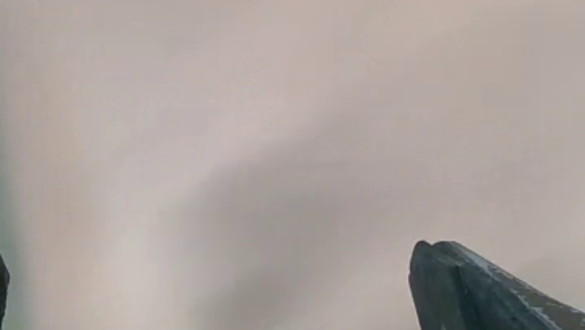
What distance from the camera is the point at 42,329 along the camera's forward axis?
231mm

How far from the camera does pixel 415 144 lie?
211 mm

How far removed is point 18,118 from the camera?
0.790ft

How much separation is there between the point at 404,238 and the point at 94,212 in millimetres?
102

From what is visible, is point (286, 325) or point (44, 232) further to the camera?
point (44, 232)

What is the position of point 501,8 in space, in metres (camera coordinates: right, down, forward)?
(0.062, -0.047, 0.211)

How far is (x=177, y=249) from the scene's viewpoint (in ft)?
0.731

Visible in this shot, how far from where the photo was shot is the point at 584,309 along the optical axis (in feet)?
0.653

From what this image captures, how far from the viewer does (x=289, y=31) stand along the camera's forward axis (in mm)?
222

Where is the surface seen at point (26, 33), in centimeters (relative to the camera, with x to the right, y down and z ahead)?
(-9.6, -4.7, 24.3)

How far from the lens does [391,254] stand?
20.9 centimetres

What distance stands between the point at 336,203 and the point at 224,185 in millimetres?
36

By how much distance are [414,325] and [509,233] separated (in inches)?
1.51

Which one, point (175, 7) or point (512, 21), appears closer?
point (512, 21)

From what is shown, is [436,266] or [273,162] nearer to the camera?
[436,266]

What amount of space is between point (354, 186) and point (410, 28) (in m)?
0.052

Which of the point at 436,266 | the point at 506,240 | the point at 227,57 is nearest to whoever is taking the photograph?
the point at 436,266

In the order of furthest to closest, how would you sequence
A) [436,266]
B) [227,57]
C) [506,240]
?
1. [227,57]
2. [506,240]
3. [436,266]

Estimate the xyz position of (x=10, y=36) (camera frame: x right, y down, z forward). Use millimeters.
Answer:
(-102, -47, 245)

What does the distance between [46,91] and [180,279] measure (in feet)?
0.269

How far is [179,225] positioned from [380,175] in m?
0.066

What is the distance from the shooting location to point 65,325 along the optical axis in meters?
0.229

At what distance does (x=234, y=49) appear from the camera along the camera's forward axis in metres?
0.226
